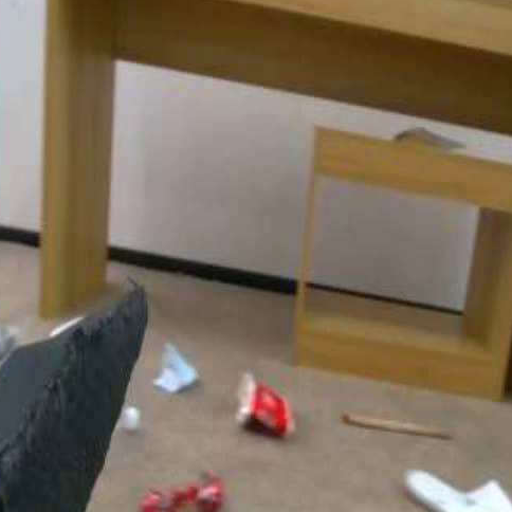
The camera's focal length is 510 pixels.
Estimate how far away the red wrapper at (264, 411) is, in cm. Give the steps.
Physical size: about 13.0 cm
Edge pixels: (238, 394), (293, 430)
Apparent size = sqrt((293 - 238)^2 + (430 - 394)^2) = 66 px
Depth = focal length * physical size / apparent size = 510 * 13.0 / 66 = 100.5 cm
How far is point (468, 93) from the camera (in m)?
1.59
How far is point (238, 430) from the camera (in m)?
1.04
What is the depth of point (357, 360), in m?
1.37
